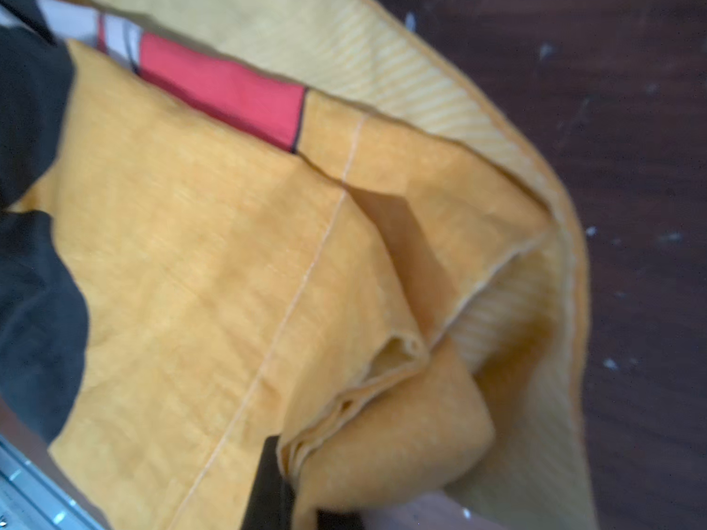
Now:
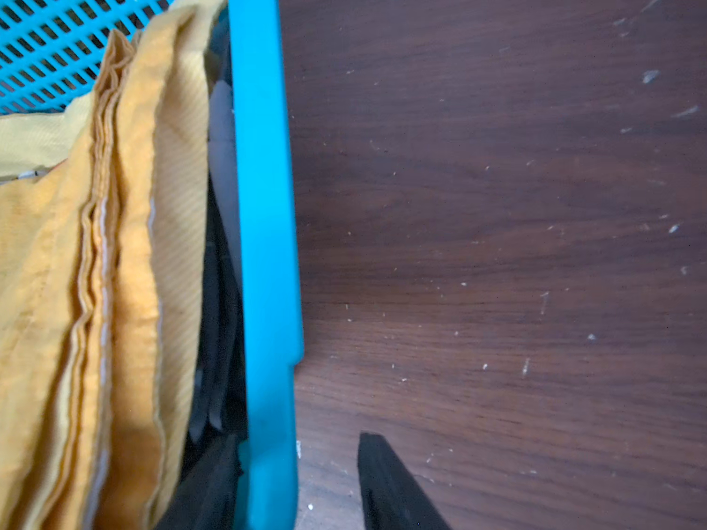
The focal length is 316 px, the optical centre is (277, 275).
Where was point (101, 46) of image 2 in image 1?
out of view
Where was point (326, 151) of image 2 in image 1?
out of view
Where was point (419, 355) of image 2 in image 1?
out of view
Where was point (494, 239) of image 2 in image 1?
out of view
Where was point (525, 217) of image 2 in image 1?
out of view
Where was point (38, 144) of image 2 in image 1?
out of view
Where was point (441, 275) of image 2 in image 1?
out of view
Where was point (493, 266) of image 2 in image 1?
out of view
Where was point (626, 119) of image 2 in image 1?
out of view
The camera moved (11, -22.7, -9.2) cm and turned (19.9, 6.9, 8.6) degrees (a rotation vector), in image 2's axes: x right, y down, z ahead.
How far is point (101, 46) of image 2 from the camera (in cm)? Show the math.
Match in image 1: out of view, so can't triangulate
Depth ≈ 19.6 cm
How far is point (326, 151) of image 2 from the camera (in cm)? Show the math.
Match in image 1: out of view, so can't triangulate
Depth ≈ 19.4 cm
